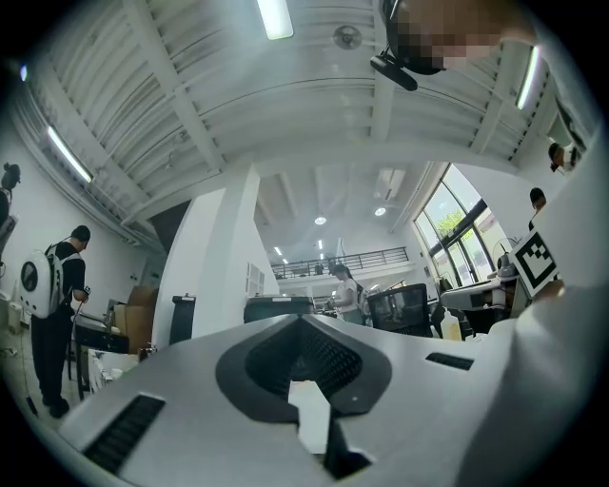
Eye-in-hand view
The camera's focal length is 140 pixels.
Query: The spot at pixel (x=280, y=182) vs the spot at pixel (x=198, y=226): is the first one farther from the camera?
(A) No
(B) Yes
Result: (B)
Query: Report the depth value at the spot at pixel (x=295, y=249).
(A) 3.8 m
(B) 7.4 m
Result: (B)
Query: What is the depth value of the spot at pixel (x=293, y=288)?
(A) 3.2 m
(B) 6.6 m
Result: (B)
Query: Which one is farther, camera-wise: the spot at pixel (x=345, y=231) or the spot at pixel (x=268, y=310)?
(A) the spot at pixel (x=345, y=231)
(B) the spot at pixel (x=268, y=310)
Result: (A)
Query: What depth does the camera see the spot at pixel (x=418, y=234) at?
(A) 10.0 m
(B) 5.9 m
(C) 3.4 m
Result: (B)
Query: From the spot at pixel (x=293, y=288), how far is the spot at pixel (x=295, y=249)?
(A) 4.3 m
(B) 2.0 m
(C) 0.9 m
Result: (B)
